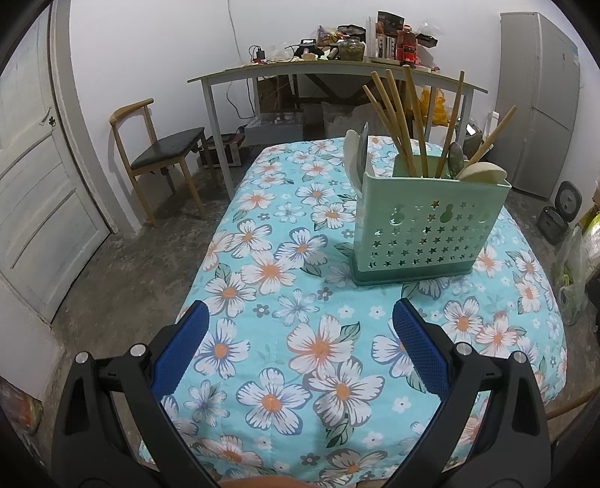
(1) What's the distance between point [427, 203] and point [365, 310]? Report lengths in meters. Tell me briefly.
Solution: Roughly 0.134 metres in a straight line.
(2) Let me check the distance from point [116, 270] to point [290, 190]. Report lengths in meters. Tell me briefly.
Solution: About 1.148 metres.
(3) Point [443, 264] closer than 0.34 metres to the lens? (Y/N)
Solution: Y.
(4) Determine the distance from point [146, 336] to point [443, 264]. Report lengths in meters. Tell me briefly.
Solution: Looks like 0.994 metres.
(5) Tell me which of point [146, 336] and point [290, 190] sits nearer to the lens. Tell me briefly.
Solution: Looks like point [290, 190].
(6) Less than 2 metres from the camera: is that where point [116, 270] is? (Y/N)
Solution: Y.
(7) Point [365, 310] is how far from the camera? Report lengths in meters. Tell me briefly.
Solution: I'd estimate 0.245 metres.
